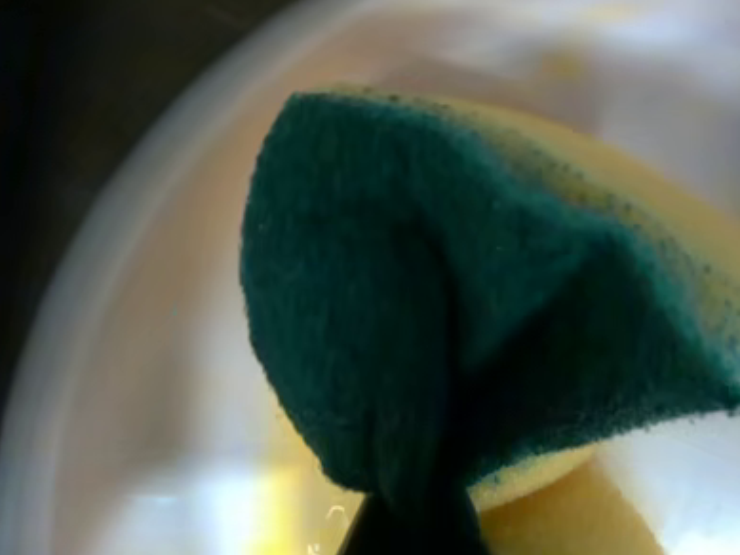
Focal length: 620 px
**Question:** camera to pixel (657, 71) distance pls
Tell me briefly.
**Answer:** Close to 115 millimetres.

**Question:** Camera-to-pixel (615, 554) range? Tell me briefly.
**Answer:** Approximately 118 millimetres.

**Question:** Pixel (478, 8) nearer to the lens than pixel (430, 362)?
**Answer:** no

